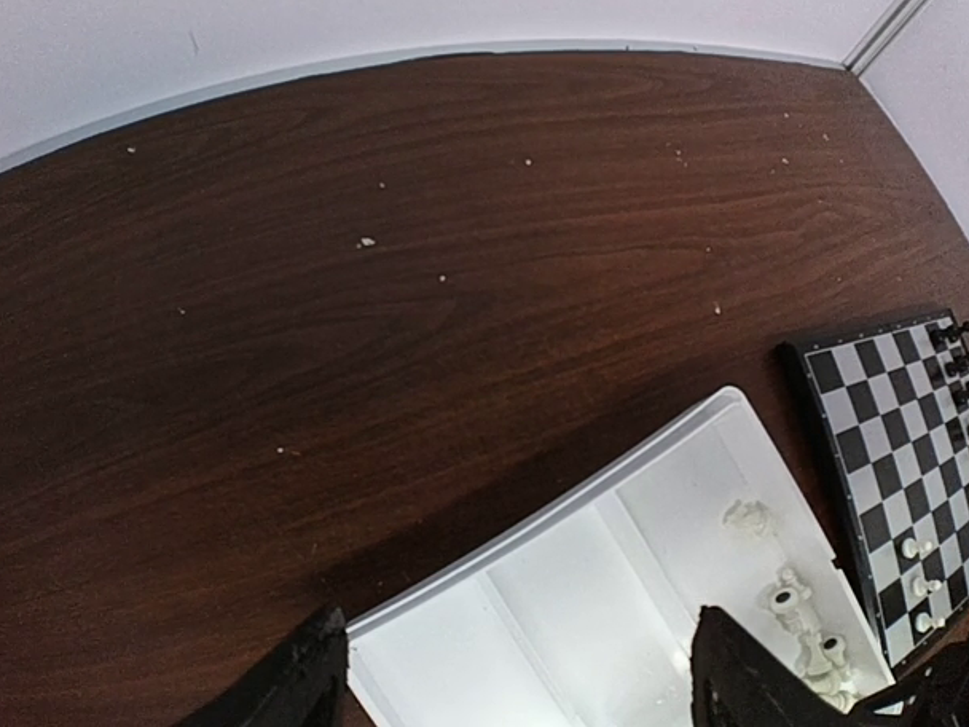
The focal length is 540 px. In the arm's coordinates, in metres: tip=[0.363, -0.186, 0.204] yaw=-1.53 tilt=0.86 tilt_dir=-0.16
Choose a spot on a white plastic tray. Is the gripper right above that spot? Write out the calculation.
White plastic tray: pixel (560, 627)
Spot straight below the gripper: (438, 600)
Error right in the picture: about 0.067 m
Error up in the picture: about -0.015 m
Picture right, in the arm's axes = (cos(yaw), sin(yaw)) = (cos(-1.53), sin(-1.53)) = (0.041, -0.999)
Picture up, in the arm's axes = (-sin(yaw), cos(yaw)) = (0.999, 0.041)
Move = error right * picture right + error up * picture up = 0.067 * (0.041, -0.999) + (-0.015) * (0.999, 0.041) = (-0.012, -0.068) m
Target = tip + move = (0.363, -0.186) + (-0.012, -0.068) = (0.351, -0.254) m
Length of the move = sqrt((-0.012)^2 + (-0.068)^2) = 0.069 m
Lined up (within 0.02 m)? 0.069 >= 0.02, so no
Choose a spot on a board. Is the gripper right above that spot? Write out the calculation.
Board: pixel (875, 385)
Spot straight below the gripper: (438, 600)
Error right in the picture: about 0.338 m
Error up in the picture: about 0.145 m
Picture right, in the arm's axes = (cos(yaw), sin(yaw)) = (cos(-1.53), sin(-1.53)) = (0.041, -0.999)
Picture up, in the arm's axes = (-sin(yaw), cos(yaw)) = (0.999, 0.041)
Move = error right * picture right + error up * picture up = 0.338 * (0.041, -0.999) + 0.145 * (0.999, 0.041) = (0.159, -0.332) m
Target = tip + move = (0.363, -0.186) + (0.159, -0.332) = (0.522, -0.518) m
Length of the move = sqrt(0.159^2 + (-0.332)^2) = 0.368 m
Lined up (within 0.02 m)? 0.368 >= 0.02, so no
